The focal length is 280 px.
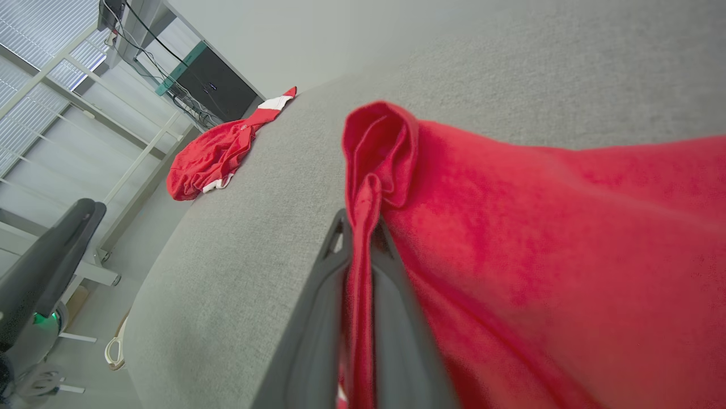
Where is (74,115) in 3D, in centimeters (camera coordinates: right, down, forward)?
(-207.3, -61.9, 190.3)

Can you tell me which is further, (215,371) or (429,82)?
(429,82)

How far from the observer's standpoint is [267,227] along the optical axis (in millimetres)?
266

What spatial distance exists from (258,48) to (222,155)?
538 mm

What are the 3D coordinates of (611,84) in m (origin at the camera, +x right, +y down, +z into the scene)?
(0.136, -0.063, 0.145)

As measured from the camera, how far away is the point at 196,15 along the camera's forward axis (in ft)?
2.678

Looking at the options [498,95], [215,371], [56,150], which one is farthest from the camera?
[56,150]

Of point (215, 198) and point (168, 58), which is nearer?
point (215, 198)

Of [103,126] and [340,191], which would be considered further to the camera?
[103,126]

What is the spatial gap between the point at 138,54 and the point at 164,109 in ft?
3.023

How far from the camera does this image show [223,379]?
0.203 m

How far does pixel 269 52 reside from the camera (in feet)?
2.764

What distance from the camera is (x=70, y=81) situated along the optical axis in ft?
6.064

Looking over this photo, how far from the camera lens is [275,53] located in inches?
32.87

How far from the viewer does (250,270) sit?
0.804ft

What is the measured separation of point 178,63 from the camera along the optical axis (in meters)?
1.515

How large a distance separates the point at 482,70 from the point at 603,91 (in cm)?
9.0

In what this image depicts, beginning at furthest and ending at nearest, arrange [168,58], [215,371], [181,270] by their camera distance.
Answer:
[168,58] → [181,270] → [215,371]

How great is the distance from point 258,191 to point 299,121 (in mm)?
124

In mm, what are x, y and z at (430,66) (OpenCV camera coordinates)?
(67, -132, 271)

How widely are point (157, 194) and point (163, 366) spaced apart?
7.972ft

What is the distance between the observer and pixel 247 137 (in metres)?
0.459

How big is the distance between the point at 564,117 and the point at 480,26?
175 millimetres
